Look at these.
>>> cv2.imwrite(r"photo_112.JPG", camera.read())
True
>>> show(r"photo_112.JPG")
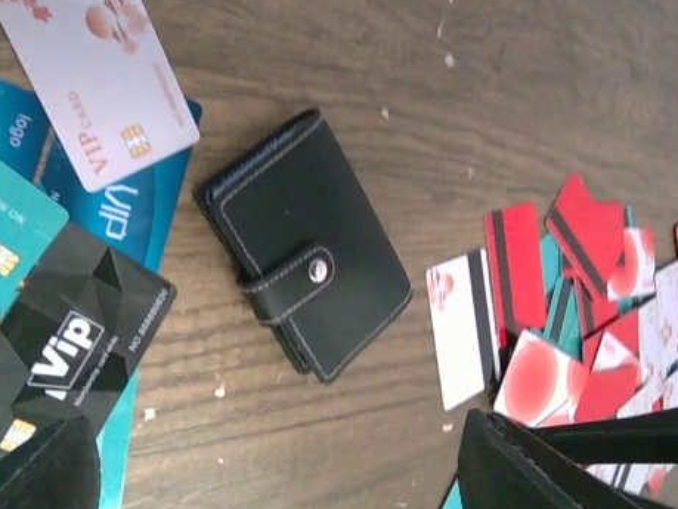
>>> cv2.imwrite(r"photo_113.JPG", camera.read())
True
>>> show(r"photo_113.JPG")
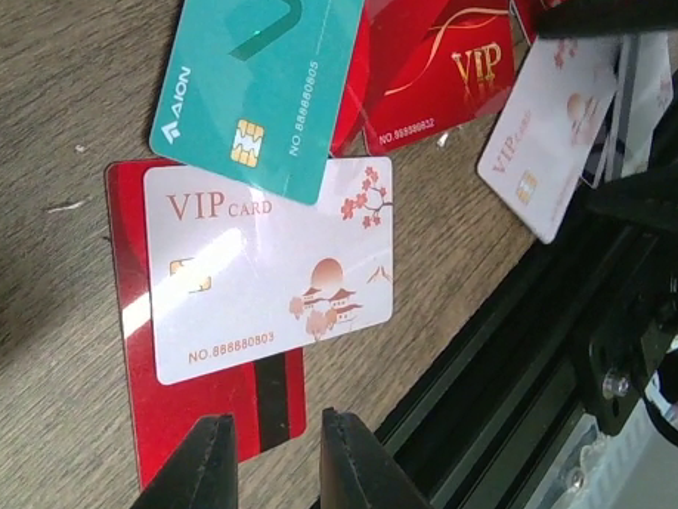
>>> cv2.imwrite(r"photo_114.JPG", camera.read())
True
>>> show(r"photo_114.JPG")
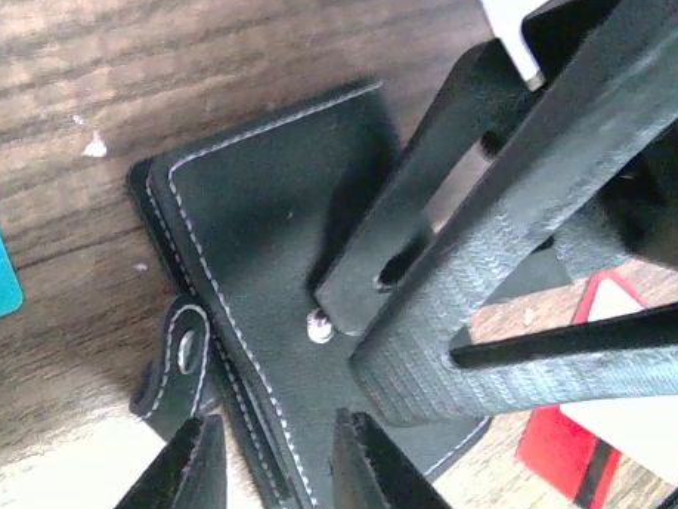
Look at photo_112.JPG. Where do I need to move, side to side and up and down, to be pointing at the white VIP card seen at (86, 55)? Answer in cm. Needs 7.2 centimeters left and 4.2 centimeters up to point at the white VIP card seen at (86, 55).
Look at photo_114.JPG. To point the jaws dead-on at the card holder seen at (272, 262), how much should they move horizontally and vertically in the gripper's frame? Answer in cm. Correction is 0.2 centimeters left and 0.9 centimeters up.
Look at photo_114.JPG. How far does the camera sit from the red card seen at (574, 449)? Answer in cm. The depth is 21.3 centimeters.
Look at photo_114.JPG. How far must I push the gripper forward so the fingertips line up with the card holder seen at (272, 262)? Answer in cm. I'd say 5.0 centimeters.
